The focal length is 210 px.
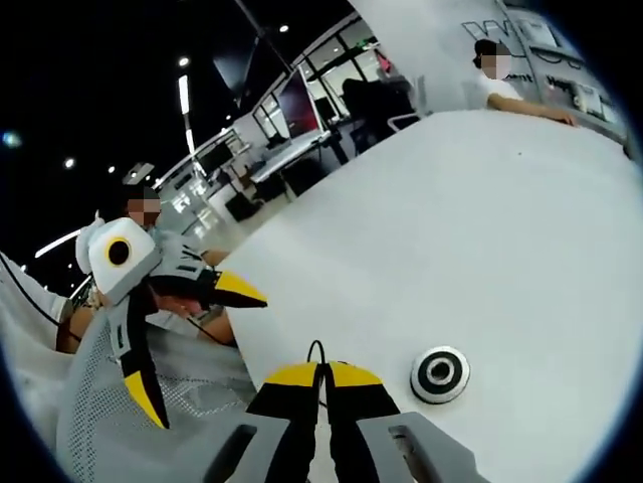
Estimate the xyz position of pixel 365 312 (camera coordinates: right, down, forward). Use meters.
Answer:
(0.041, 0.055, 0.202)

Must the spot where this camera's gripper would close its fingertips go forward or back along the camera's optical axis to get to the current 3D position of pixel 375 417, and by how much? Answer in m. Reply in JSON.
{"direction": "back", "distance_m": 0.071}

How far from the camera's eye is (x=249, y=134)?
4031mm

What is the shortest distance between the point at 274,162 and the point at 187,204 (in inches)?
174.95

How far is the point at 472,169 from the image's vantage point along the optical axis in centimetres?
29.5

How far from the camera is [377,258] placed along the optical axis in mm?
251

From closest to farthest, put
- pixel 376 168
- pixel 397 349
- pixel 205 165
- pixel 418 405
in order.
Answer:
pixel 418 405 → pixel 397 349 → pixel 376 168 → pixel 205 165

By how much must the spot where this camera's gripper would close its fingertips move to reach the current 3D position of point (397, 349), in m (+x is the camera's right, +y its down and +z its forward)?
(0.057, 0.015, 0.031)

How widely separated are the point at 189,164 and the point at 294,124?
4.47m

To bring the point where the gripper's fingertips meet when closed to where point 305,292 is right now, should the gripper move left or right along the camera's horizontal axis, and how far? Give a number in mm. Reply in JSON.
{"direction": "left", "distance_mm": 26}

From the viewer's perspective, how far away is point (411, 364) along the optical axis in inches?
5.57

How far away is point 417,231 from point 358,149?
1.85 metres

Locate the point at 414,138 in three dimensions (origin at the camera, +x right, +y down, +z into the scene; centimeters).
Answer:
(29.0, -37.6, 55.9)

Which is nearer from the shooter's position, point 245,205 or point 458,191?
point 458,191

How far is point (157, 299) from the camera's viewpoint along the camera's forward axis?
0.19 m

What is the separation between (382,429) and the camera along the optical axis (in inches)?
1.83

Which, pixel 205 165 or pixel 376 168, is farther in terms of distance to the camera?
pixel 205 165

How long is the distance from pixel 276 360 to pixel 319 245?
0.609 feet

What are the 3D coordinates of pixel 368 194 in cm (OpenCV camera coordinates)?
(8.5, -11.8, 38.8)

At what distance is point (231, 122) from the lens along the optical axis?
3752mm

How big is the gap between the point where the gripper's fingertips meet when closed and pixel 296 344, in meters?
0.09

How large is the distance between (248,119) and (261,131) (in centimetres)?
44.7

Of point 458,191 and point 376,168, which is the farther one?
point 376,168

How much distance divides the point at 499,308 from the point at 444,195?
0.20 m

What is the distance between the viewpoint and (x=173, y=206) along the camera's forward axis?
3765 millimetres

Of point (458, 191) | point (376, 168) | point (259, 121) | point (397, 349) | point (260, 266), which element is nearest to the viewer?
point (397, 349)

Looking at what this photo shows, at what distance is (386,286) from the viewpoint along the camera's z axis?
21.3cm
